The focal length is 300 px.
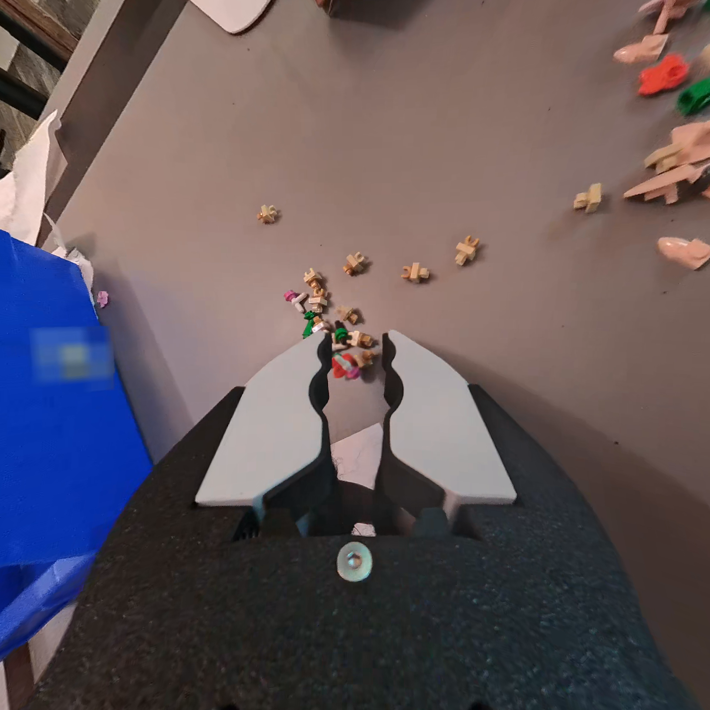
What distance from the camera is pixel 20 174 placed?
0.358 metres

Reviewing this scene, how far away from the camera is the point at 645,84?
12.1cm

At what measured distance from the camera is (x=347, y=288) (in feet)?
0.568

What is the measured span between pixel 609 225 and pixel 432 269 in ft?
0.239

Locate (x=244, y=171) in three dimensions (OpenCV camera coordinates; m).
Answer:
(-0.082, -0.137, 0.222)

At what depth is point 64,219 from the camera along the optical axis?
338 millimetres

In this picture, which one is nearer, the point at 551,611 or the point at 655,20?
the point at 551,611

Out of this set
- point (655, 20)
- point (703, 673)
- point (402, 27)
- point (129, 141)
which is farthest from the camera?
point (129, 141)

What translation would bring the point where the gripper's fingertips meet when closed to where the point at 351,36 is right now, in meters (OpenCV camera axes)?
(-0.003, -0.199, 0.050)

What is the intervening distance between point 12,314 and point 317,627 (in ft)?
0.975

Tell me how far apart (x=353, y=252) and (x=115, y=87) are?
0.379m

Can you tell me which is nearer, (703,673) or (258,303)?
(703,673)

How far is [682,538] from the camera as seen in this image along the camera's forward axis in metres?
0.104

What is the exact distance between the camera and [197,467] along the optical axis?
70 millimetres

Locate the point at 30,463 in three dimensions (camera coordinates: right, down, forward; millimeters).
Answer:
(-177, 59, 162)

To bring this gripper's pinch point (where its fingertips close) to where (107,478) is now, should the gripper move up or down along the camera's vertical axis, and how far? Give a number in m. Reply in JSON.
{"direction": "down", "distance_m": 0.088}

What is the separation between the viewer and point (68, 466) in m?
0.176

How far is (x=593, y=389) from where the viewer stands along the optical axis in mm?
119

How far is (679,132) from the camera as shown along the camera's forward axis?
116mm

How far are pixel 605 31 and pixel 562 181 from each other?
69mm

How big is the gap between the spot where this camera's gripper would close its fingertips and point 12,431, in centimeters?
19.8

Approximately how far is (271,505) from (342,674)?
0.031 metres

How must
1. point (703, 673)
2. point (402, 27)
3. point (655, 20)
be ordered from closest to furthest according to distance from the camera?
point (703, 673)
point (655, 20)
point (402, 27)

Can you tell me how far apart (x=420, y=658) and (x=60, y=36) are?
286.4cm

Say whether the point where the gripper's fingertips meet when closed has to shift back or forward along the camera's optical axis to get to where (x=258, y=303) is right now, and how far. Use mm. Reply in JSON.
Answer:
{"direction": "forward", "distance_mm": 56}

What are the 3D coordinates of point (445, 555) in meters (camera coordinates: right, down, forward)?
(0.015, 0.034, 0.050)
